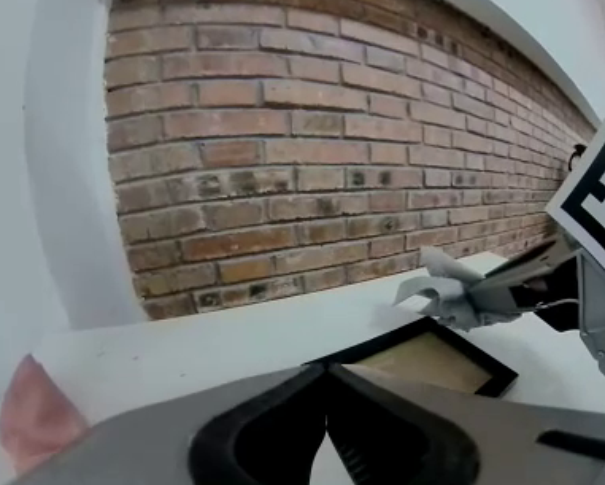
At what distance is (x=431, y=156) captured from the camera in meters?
0.59

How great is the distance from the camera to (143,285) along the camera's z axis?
17.60 inches

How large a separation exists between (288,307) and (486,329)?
242mm

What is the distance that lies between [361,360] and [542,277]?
16.0 centimetres

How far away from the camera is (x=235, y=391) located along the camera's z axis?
7.7 cm

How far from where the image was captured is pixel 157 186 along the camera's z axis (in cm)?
41.4

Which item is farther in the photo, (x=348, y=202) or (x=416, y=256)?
(x=416, y=256)

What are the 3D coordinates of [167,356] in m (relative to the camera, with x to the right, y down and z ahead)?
(-0.139, 0.115, 0.215)

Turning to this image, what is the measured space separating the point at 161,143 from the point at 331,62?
384 millimetres

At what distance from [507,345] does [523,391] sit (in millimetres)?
64

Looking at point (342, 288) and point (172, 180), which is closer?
point (342, 288)

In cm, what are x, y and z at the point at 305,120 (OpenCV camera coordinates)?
(0.4, -25.5, 46.9)

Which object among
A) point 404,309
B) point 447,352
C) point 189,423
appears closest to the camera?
point 189,423

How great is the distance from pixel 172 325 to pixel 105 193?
296 millimetres

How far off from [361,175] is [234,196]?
28.9 cm

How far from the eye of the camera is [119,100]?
0.35m

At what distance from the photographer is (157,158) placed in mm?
402

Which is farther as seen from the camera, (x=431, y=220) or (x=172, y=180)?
(x=431, y=220)

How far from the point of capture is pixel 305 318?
0.899 feet

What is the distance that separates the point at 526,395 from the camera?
0.426 feet

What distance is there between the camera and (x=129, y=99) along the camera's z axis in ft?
1.17

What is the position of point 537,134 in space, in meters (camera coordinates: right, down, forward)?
(1.072, -0.518, 0.758)

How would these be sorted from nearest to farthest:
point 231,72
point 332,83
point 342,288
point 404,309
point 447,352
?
point 447,352 < point 404,309 < point 342,288 < point 231,72 < point 332,83
